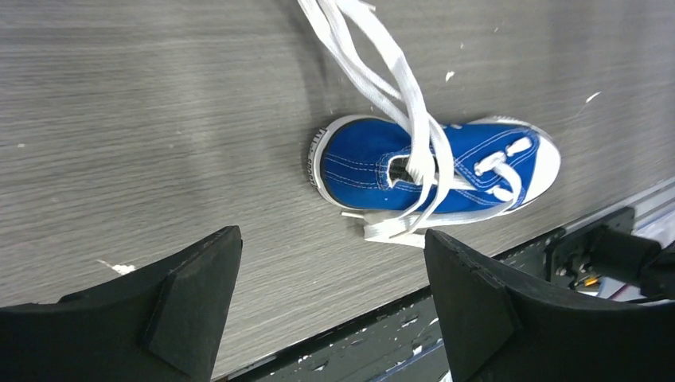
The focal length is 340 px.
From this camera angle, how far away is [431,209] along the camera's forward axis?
239mm

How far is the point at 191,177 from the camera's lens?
0.211m

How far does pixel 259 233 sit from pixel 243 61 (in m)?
0.113

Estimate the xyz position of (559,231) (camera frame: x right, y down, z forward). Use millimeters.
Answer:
(276, 49, 424)

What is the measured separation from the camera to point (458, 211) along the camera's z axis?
26.2 cm

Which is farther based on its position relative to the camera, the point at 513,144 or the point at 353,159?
the point at 513,144

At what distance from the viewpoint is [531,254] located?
15.91 inches

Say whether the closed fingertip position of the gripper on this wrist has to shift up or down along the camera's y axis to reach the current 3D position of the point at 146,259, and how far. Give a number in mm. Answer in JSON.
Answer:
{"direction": "down", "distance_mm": 22}

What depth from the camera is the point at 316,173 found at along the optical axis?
0.229 meters

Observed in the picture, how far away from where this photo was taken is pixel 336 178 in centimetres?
21.3

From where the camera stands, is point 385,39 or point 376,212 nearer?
point 385,39

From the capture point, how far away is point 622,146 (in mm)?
460

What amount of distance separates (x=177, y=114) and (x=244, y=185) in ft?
0.193

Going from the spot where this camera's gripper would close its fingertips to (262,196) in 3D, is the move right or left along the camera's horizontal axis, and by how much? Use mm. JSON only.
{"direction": "left", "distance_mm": 48}

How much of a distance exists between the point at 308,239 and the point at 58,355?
0.207 m

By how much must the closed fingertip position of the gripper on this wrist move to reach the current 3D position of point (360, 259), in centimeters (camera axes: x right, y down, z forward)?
(2.3, 3.7, 13.7)

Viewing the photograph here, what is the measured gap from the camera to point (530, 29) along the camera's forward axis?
0.327 metres

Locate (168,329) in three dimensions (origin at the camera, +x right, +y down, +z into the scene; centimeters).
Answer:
(-4.2, 3.4, 8.4)

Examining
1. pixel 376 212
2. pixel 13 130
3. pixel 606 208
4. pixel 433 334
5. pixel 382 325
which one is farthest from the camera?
pixel 606 208

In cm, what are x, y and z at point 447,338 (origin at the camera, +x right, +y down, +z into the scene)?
(3.7, 5.0, 11.6)

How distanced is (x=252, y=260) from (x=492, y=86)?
262 millimetres

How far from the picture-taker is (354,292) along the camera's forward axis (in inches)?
11.41

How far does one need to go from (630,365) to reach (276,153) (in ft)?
0.684

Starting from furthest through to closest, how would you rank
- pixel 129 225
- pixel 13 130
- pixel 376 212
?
pixel 376 212, pixel 129 225, pixel 13 130

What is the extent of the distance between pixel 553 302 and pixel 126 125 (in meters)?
0.209

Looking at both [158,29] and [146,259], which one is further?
[146,259]

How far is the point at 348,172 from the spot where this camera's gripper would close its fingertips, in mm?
62
